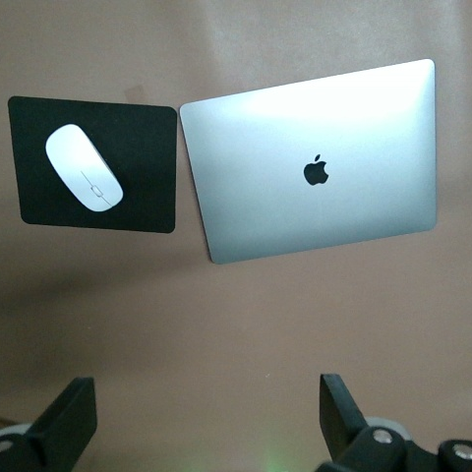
Prompt: Range to the laptop in m?
Response: 0.477

Prompt: Set the gripper width for the laptop: how wide is it in m?
Response: 0.210

Prompt: What is the maximum extent of the laptop in m?
Response: 0.302

